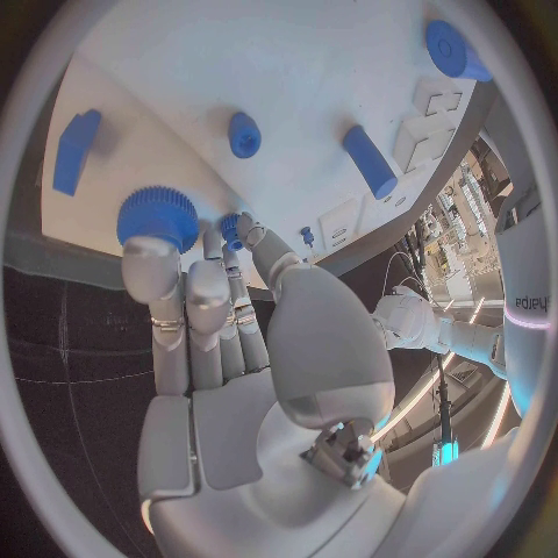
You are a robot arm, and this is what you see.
How far away from the viewer does the blue gear @ <157, 214> sit? Reply in plain English.
About 8.0 cm.
For this image, determine the depth of the small blue peg @ <231, 228>. Reply in plain English.
That's 12.3 cm.
What depth would a depth sensor at the camera report for the spot at pixel <335, 230>? Reply in plain English.
It's 21.5 cm away.
